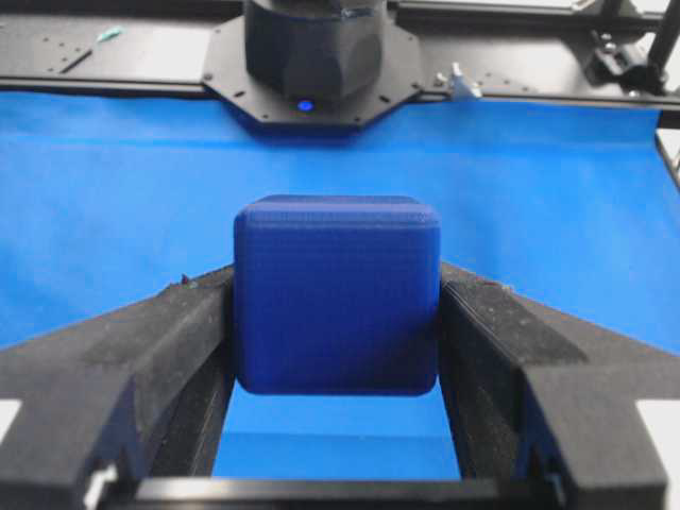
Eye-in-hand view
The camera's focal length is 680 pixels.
Between the surface at <179, 29> and the blue block at <337, 294>, how far is it?
A) 133.5 centimeters
B) 281.5 centimeters
C) 63.3 centimeters
D) 30.0 centimeters
C
The blue block at <337, 294> further away than the surface at <456, 148>?
A) No
B) Yes
A
Of the surface at <112, 278> and the surface at <510, 36>, which one is farther from the camera?
A) the surface at <510, 36>
B) the surface at <112, 278>
A
If I'm looking through this camera, how far away is the surface at <28, 259>?
A) 23.1 centimeters
B) 48.2 centimeters
C) 11.0 centimeters
B
Which one is more distant from the lens: the surface at <179, 29> or the surface at <329, 282>?
A) the surface at <179, 29>
B) the surface at <329, 282>
A
